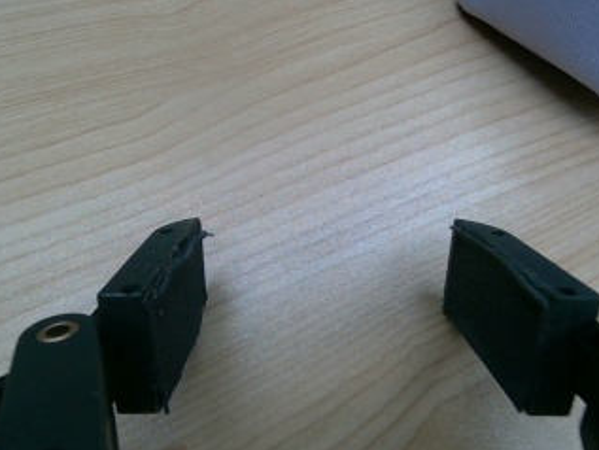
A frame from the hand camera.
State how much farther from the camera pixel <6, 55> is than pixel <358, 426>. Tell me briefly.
Just about 5.6cm.
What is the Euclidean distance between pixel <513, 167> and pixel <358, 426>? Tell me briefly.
My estimate is 9.3cm.
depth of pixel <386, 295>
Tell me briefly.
Close to 11.0cm.
